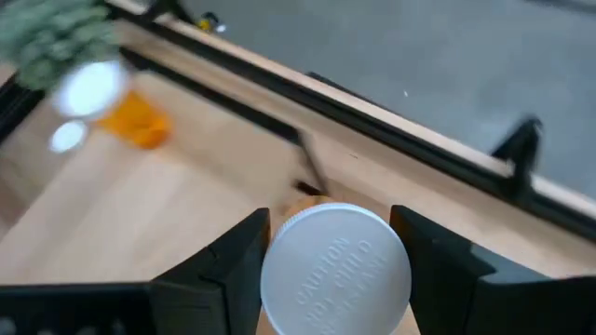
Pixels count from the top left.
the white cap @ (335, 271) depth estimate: 9 cm
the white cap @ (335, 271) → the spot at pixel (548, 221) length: 33 cm
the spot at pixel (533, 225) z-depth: 31 cm
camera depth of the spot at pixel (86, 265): 23 cm
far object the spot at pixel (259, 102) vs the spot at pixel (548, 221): the spot at pixel (259, 102)
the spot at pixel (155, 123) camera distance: 25 cm
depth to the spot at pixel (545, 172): 114 cm
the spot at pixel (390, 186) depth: 36 cm
